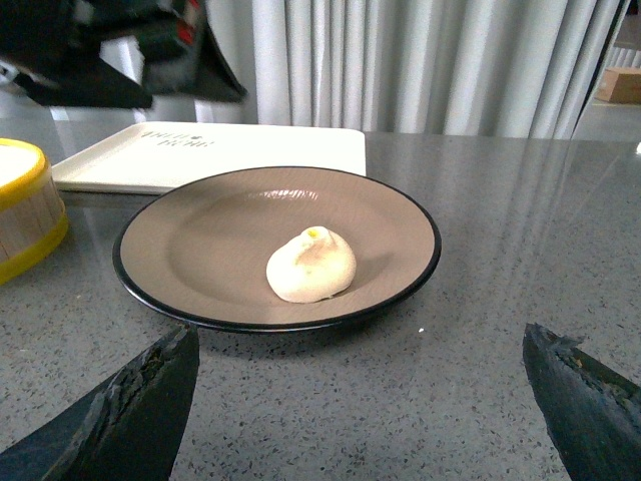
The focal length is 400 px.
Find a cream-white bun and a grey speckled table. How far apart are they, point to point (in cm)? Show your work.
Cream-white bun: at (311, 265), depth ≈ 23.7 cm
Grey speckled table: at (421, 402), depth ≈ 21.8 cm
Gap across the image ≈ 9.6 cm
Depth gap = 23.7 − 21.8 = 1.9 cm
Total distance = √(gap across the image² + depth gap²) = √(9.6² + 1.9²) = 9.8 cm
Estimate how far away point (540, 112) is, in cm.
68.1
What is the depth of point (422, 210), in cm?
31.0
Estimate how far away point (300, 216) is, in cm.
35.9
